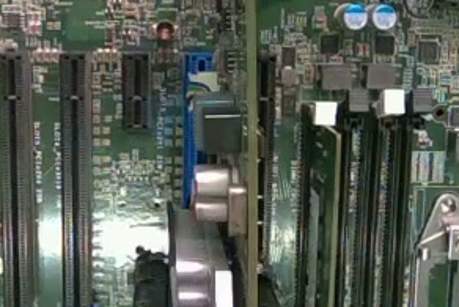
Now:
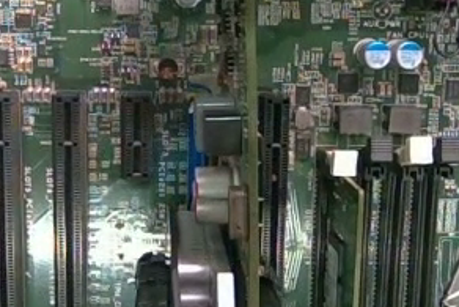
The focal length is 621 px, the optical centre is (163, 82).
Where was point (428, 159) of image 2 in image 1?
[401, 110]
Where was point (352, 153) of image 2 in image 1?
[332, 104]
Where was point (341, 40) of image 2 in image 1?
[323, 4]
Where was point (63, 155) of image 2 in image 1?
[70, 108]
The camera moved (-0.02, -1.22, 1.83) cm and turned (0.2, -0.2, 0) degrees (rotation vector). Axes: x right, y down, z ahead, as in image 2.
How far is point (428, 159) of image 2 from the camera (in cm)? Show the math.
Same point in image 1: (401, 110)
Lens distortion: small
Without the rotation = (401, 110) rotated by (-0.2, 0.2, 0) degrees = (404, 112)
Parallax in y = 112 - 159 = -47 px
Pixels from centre = 112 - 82 = 30 px
Depth = (focal length * move down - pixels from centre * move ahead) / parallax = (621 * (-1.22) - 30 * 1.83) / (-47) = (-757.62 - 54.9) / (-47) = -812.52 / (-47) = 17.3 cm
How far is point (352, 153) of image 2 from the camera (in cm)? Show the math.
Same point in image 1: (332, 104)
Lens distortion: small
Without the rotation = (332, 104) rotated by (-0.2, 0.2, 0) degrees = (334, 106)
Parallax in y = 106 - 153 = -47 px
Pixels from centre = 106 - 82 = 24 px
Depth = (focal length * move down - pixels from centre * move ahead) / parallax = (621 * (-1.22) - 24 * 1.83) / (-47) = (-757.62 - 43.92) / (-47) = -801.54 / (-47) = 17.1 cm
